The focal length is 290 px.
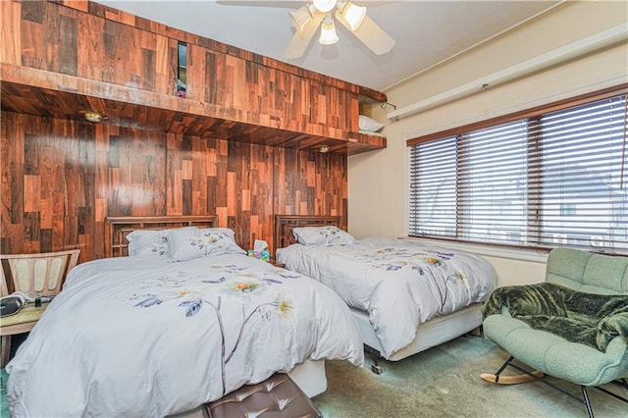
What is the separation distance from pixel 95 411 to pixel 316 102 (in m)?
3.19

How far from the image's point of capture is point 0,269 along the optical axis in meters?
2.29

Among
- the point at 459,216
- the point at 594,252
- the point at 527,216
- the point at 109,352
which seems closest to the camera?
the point at 109,352

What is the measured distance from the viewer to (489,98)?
115 inches

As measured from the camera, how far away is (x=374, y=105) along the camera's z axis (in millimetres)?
4262

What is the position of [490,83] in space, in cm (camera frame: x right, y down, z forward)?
(169, -120, 277)

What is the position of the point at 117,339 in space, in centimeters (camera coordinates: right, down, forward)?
(-80, 53, 117)

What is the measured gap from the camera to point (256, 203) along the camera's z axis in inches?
146

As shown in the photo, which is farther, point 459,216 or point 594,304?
point 459,216

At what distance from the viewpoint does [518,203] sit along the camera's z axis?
271 cm

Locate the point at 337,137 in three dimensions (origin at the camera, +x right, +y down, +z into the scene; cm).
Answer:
(28, -86, 347)

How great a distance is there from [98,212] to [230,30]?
2139 mm

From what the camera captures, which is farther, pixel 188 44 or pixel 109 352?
pixel 188 44

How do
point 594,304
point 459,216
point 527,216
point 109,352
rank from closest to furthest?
point 109,352 → point 594,304 → point 527,216 → point 459,216

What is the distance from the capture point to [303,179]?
13.5 feet

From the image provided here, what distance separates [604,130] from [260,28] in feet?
9.69

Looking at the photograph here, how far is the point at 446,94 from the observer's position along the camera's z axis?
3.07 meters

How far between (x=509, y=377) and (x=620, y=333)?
77 centimetres

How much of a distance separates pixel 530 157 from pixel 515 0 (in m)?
1.30

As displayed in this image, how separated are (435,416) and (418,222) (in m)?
2.34

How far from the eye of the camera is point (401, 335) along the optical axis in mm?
1937

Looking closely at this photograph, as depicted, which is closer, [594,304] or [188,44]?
[594,304]

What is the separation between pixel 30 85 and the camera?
2.01 meters
